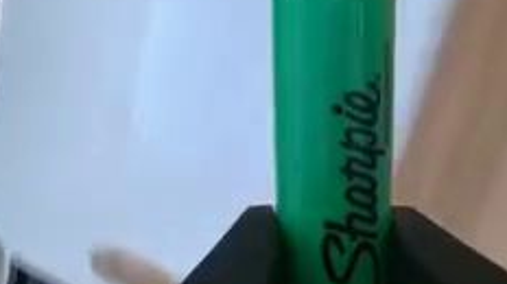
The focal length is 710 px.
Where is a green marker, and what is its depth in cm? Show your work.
Pixel: (331, 7)
Opposite edges: (274, 116), (392, 116)
Span in pixels = 392 - 274 = 118 px
Real span ~ 1.5 cm
Distance = focal length * real span / span in pixels = 710 * 1.5 / 118 = 9.0 cm
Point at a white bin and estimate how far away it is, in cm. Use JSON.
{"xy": [158, 7], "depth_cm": 28.7}
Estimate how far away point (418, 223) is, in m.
0.098
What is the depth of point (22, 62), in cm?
24.1
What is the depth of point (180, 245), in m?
0.279
